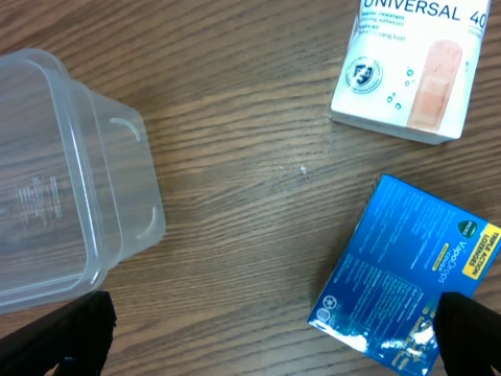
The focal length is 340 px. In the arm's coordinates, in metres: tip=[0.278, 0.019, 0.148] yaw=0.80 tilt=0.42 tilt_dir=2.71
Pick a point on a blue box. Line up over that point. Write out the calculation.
Blue box: pixel (408, 277)
Where the gripper would land: (302, 227)
Offset right in the picture ~ 0.068 m
Offset up in the picture ~ -0.024 m
Picture right, in the arm's axes = (cos(yaw), sin(yaw)) = (cos(0.80), sin(0.80)) = (0.697, 0.717)
Picture up, in the arm's axes = (-sin(yaw), cos(yaw)) = (-0.717, 0.697)
Move = offset right * picture right + offset up * picture up = 0.068 * (0.697, 0.717) + (-0.024) * (-0.717, 0.697) = (0.065, 0.032) m
Target = tip + move = (0.278, 0.019) + (0.065, 0.032) = (0.343, 0.051) m
Length of the move = sqrt(0.065**2 + 0.032**2) = 0.072 m
Already lined up (within 0.02 m)? 0.072 >= 0.02, so no
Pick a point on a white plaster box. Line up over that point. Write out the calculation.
White plaster box: pixel (413, 57)
Where the gripper would land: (302, 227)
Offset right in the picture ~ 0.067 m
Offset up in the picture ~ 0.107 m
Picture right, in the arm's axes = (cos(yaw), sin(yaw)) = (cos(0.80), sin(0.80)) = (0.697, 0.717)
Picture up, in the arm's axes = (-sin(yaw), cos(yaw)) = (-0.717, 0.697)
Move = offset right * picture right + offset up * picture up = 0.067 * (0.697, 0.717) + 0.107 * (-0.717, 0.697) = (-0.030, 0.123) m
Target = tip + move = (0.278, 0.019) + (-0.030, 0.123) = (0.248, 0.142) m
Length of the move = sqrt((-0.030)**2 + 0.123**2) = 0.127 m
Already lined up (within 0.02 m)? 0.127 >= 0.02, so no
